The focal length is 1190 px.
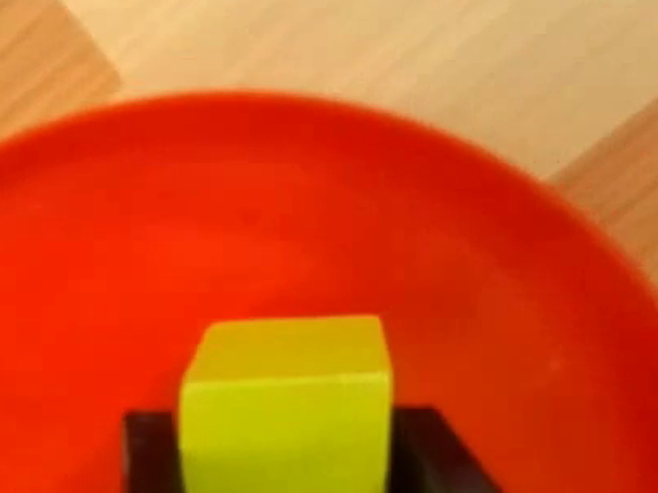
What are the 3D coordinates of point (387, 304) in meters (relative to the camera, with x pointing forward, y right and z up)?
(0.218, 0.010, -0.011)

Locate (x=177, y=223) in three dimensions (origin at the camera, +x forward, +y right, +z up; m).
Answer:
(0.209, -0.027, 0.004)

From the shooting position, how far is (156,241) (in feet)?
0.687

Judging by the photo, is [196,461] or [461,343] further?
[461,343]

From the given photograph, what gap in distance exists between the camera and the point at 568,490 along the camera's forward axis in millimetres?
228

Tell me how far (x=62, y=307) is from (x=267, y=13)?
0.062 metres

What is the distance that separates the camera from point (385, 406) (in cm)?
15.5

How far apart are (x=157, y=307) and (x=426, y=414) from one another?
0.062 m

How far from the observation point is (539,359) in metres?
0.223

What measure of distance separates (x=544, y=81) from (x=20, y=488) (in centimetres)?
11.9

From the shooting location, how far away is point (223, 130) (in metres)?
0.203

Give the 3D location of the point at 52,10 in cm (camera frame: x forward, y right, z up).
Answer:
(20.4, -4.8, 4.1)

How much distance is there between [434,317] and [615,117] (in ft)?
0.153

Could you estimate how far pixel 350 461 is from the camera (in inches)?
6.13

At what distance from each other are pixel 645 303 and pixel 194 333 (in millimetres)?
75

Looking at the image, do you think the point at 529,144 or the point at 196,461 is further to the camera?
the point at 529,144

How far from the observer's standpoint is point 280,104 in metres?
0.199

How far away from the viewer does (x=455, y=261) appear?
0.713ft

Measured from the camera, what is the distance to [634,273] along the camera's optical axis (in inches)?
8.09

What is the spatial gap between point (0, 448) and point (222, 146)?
69 mm
